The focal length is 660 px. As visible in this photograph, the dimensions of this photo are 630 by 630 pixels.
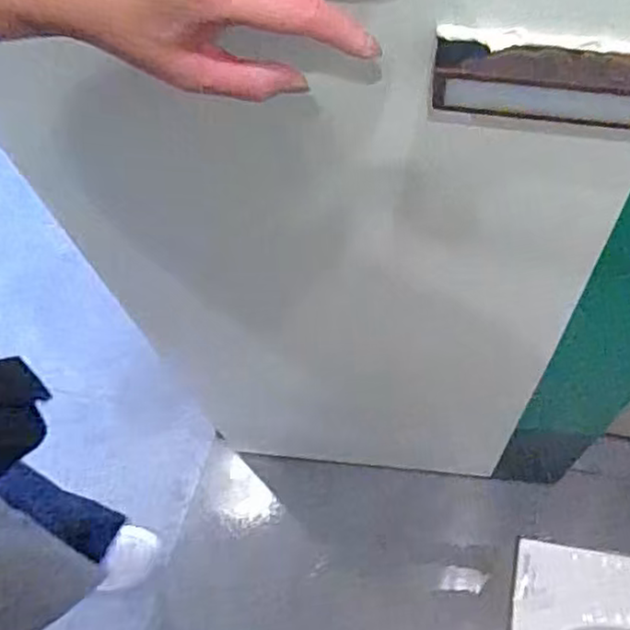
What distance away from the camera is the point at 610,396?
728 mm

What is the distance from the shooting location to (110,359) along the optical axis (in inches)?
59.93

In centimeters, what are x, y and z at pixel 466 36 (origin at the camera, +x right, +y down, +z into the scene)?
(8.3, -15.4, 34.5)

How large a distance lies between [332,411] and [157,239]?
42.3 cm

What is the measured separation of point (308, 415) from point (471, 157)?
60.1cm

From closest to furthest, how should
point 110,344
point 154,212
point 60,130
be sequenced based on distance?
point 60,130, point 154,212, point 110,344

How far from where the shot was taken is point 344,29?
307mm

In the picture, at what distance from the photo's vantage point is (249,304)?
0.697 metres

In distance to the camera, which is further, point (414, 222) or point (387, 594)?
point (387, 594)

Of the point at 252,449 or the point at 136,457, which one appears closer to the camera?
the point at 252,449

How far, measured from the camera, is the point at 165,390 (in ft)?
4.539

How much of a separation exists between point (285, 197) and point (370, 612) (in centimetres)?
84.0

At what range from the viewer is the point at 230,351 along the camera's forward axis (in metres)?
0.814

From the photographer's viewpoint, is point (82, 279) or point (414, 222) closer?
point (414, 222)

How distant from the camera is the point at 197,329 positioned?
0.781m

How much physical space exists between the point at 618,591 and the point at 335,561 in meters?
0.461

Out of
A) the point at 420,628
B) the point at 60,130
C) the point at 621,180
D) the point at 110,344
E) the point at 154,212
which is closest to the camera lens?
the point at 621,180

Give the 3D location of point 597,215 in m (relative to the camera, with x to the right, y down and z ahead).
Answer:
(0.208, -0.073, 0.458)

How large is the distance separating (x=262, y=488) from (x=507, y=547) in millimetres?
431

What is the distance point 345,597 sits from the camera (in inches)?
44.93

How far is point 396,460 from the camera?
1.118m

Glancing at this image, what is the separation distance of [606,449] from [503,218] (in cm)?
77.4

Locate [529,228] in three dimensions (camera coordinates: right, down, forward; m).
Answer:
(0.167, -0.067, 0.492)
